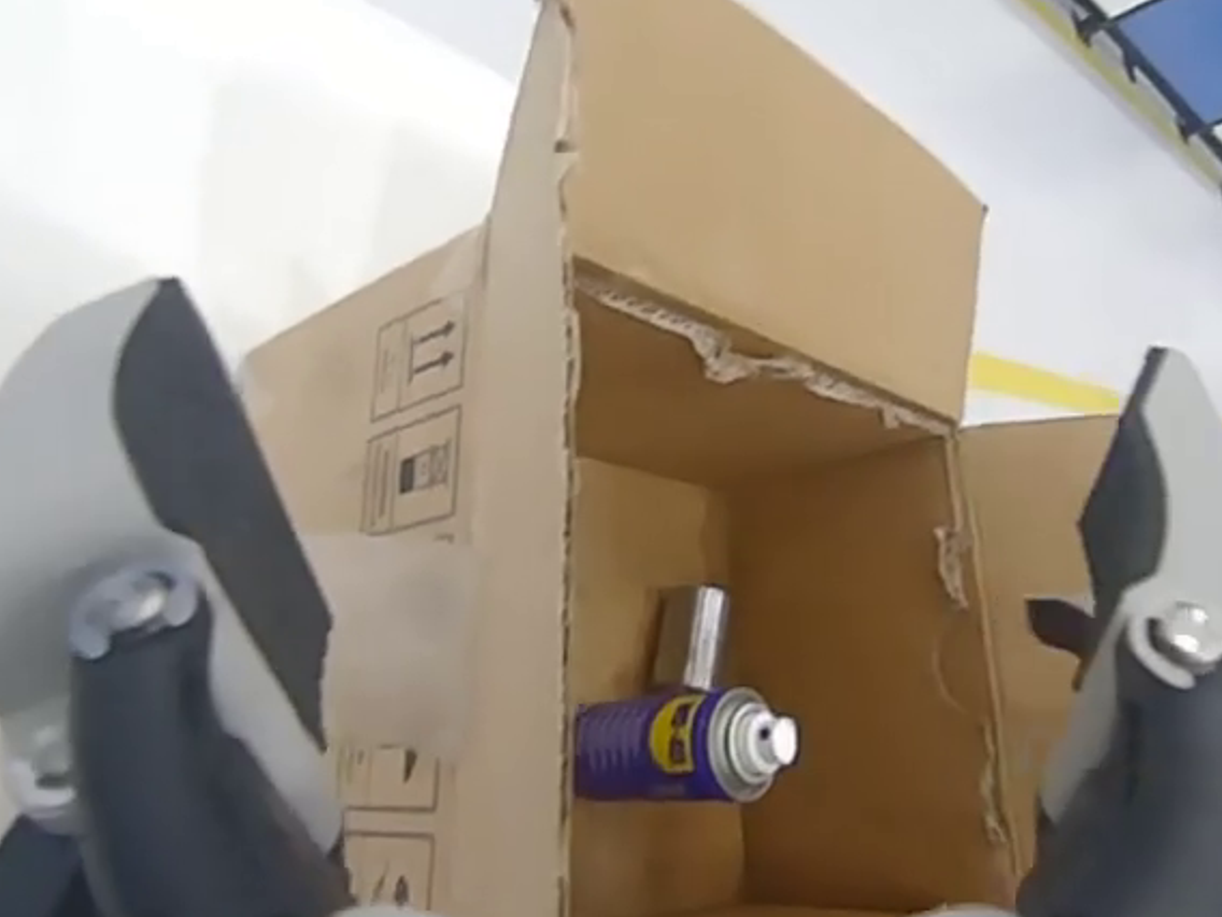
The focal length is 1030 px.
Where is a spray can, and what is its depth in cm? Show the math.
Location: (663, 745)
Opposite edges: (687, 689), (687, 801)
Apparent size = 801 - 689 = 112 px
Real size ≈ 4.6 cm
Distance from the camera = focal length × real size / apparent size = 1030 × 4.6 / 112 = 42.3 cm
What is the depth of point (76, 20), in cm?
40.2
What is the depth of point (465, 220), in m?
0.526
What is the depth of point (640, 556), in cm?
54.6
